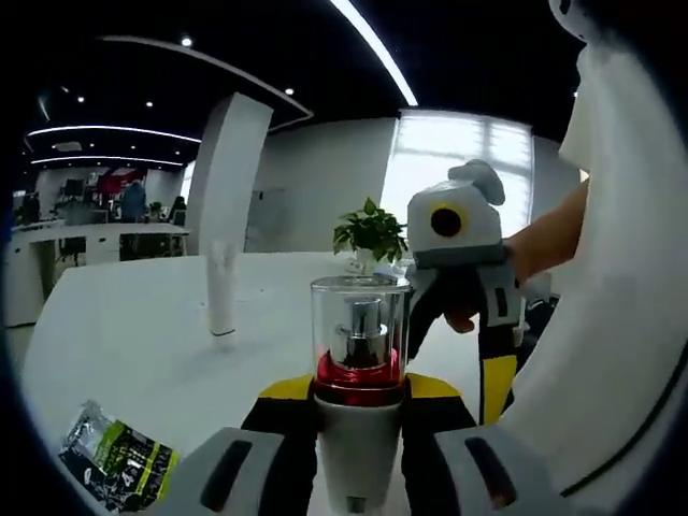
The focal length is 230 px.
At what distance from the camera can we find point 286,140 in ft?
10.380

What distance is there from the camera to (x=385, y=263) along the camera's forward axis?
1158 mm

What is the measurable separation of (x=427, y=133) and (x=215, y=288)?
9.205ft

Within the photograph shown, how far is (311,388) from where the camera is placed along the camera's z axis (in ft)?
0.311

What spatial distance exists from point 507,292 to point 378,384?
0.108 m

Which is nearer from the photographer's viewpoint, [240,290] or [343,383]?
[343,383]

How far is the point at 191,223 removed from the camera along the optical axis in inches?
89.38

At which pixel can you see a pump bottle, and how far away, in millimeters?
(360, 333), 85 millimeters

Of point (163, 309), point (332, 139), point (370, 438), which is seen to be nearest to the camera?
point (370, 438)

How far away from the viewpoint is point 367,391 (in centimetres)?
8.3

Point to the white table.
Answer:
(129,366)

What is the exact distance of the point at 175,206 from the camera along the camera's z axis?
309.1 cm

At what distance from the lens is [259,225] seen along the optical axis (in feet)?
11.314

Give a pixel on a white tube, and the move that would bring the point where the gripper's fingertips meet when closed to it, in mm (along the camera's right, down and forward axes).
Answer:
(221, 289), offset (-189, -25, 166)

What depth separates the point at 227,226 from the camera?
8.095 feet

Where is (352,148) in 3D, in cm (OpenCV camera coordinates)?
(-2.4, -161.7, 268.3)

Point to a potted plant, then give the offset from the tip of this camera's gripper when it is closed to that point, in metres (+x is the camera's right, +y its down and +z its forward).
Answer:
(371, 229), offset (0.085, -0.249, 0.931)

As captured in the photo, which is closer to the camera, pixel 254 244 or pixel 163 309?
pixel 163 309

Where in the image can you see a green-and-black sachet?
[120,470]

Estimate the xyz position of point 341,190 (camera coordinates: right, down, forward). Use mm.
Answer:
(-162, -1042, 2797)

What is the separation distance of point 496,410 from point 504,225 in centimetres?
251.5

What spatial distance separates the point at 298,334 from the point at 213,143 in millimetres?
2764
